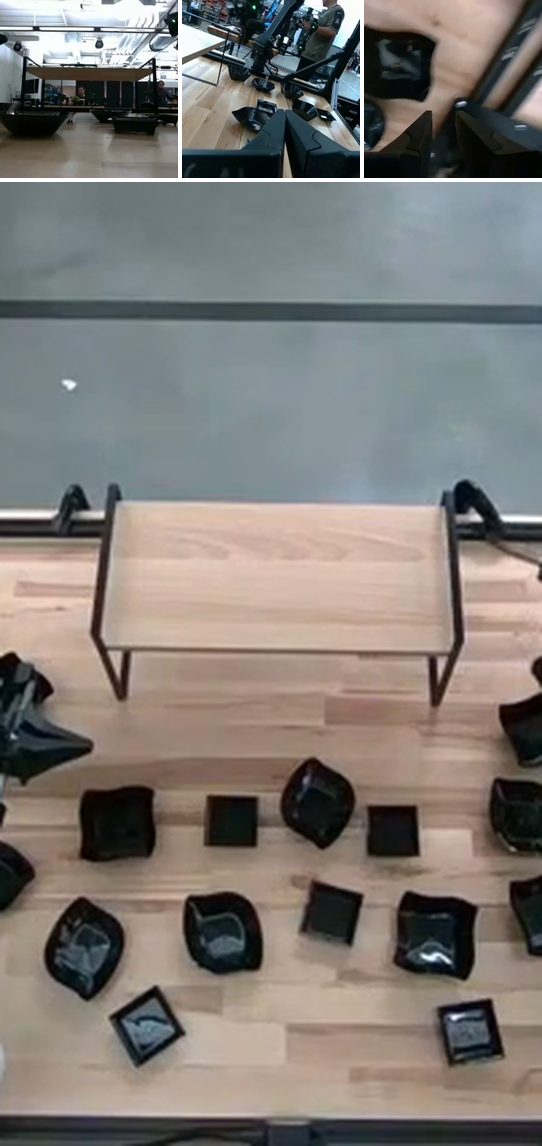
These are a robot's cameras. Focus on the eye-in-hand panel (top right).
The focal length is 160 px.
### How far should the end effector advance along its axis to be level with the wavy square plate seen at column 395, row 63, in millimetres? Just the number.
106

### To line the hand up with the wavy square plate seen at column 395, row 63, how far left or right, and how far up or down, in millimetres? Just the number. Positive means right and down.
(-56, -15)

